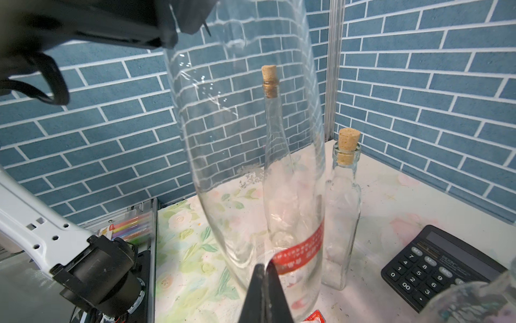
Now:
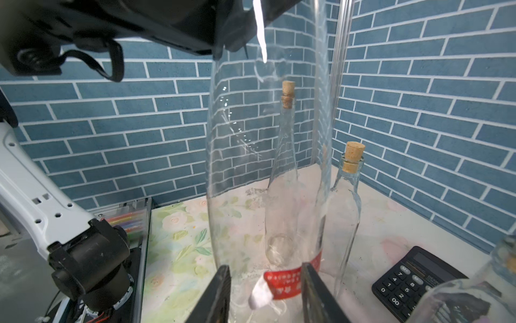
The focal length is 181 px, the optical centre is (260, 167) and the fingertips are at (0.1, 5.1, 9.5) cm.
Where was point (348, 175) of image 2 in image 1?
[343, 166]
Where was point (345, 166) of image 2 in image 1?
[339, 158]
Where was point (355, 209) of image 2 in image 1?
[355, 198]
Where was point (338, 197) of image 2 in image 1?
[335, 189]
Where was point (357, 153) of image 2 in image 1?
[351, 143]
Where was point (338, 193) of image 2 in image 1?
[334, 186]
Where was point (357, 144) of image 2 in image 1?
[351, 131]
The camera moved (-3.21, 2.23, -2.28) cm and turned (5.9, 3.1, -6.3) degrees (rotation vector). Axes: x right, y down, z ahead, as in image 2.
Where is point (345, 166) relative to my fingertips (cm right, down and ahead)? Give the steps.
In image 1: (339, 158)
Lens distortion: small
With the camera's turn undone = (339, 158) rotated by (-5.9, -3.1, 6.3) degrees = (327, 185)
Disparity in y = 185 - 166 = 19 px
Pixels from centre = 185 - 167 = 18 px
Depth = (focal length × move down - pixels from centre × move ahead) / disparity = (181 × 2.23 - 18 × (-2.28)) / 19 = (403.63 - (-41.04)) / 19 = 444.67 / 19 = 23.4 cm
Right of the camera = (x - centre x) × depth / focal length = (345 - 260) × 23.4 / 181 = 11.0 cm
Down from the camera = (y - centre y) × depth / focal length = (166 - 167) × 23.4 / 181 = -0.1 cm
From the fingertips = (right, down, depth) - fingertips = (11.0, -0.1, 23.4) - (0.1, 5.1, 9.5) = (10.9, -5.2, 13.9) cm
Is that point where the fingertips would close? no
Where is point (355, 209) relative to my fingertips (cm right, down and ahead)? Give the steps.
In image 1: (355, 198)
Lens distortion: small, but non-square pixels can throw off triangulation
Depth ≈ 26.0 cm
Right of the camera ≈ 13.7 cm
Down from the camera ≈ 5.5 cm
From the fingertips = (right, down, depth) - fingertips = (13.7, 5.5, 26.0) - (0.1, 5.1, 9.5) = (13.6, 0.4, 16.5) cm
Is that point where the fingertips would close? no
